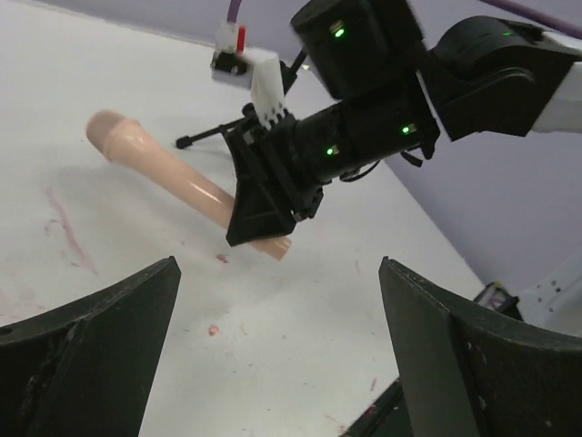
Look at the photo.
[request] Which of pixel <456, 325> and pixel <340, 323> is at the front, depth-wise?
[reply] pixel <456, 325>
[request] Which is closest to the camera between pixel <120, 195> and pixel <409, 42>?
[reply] pixel <409, 42>
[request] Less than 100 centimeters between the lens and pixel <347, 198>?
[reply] yes
